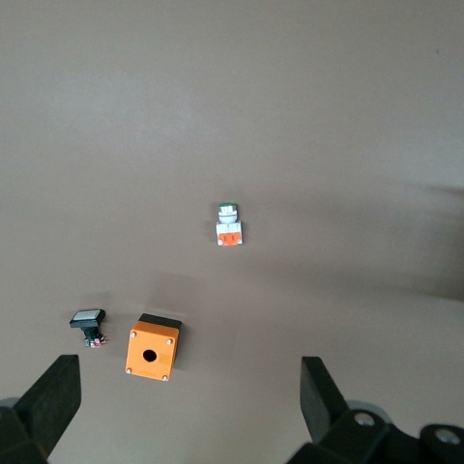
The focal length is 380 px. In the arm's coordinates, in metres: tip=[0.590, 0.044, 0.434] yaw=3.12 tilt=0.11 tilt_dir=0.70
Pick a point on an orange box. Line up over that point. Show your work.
Orange box: at (154, 335)
Going straight down, the gripper lands at: (229, 233)
Gap right in the image: about -0.117 m
Gap up in the image: about -0.157 m
Image right, in the arm's axes = (cos(yaw), sin(yaw)) = (cos(3.12), sin(3.12)) = (-1.000, 0.022)
Image up, in the arm's axes = (-sin(yaw), cos(yaw)) = (-0.022, -1.000)
Move = gap right * image right + gap up * image up = -0.117 * (-1.000, 0.022) + (-0.157) * (-0.022, -1.000) = (0.120, 0.154) m
New position = tip + move = (0.590, 0.044) + (0.120, 0.154) = (0.710, 0.198) m
Distance to move = sqrt(0.120^2 + 0.154^2) = 0.195 m
Already lined up (within 0.02 m)? 0.195 >= 0.02, so no
